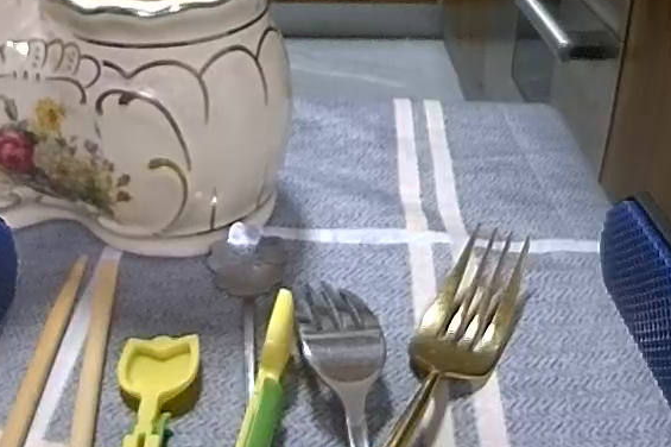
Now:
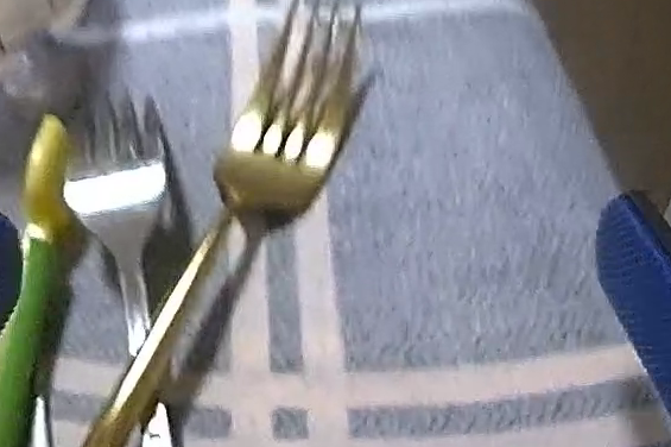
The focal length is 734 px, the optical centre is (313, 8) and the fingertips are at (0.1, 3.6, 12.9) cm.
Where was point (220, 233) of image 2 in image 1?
[424, 396]
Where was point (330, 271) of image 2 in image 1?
[504, 428]
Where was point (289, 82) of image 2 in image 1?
[467, 291]
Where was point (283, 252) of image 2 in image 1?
[465, 414]
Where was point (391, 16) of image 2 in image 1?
[537, 251]
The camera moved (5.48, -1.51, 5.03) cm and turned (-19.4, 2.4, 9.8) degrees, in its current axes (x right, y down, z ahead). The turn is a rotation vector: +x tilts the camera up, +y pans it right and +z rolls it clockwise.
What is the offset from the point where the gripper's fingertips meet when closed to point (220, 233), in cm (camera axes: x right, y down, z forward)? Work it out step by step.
Match in image 1: (424, 396)
Lens distortion: too large to triangulate
Depth by eye ≈ 15.9 cm
Right of the camera ≈ -2.1 cm
Down from the camera ≈ 5.1 cm
Offset = (right, down, depth) − fingertips = (-2.1, 5.1, 15.9) − (0.1, 3.6, 12.9) = (-2.2, 1.5, 3.0) cm
Between the fingers? no
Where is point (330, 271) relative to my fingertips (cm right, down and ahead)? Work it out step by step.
Match in image 1: (504, 428)
Lens distortion: too large to triangulate
Depth by eye ≈ 15.2 cm
Right of the camera ≈ 0.4 cm
Down from the camera ≈ 5.7 cm
Offset = (right, down, depth) − fingertips = (0.4, 5.7, 15.2) − (0.1, 3.6, 12.9) = (0.3, 2.1, 2.3) cm
Between the fingers? no
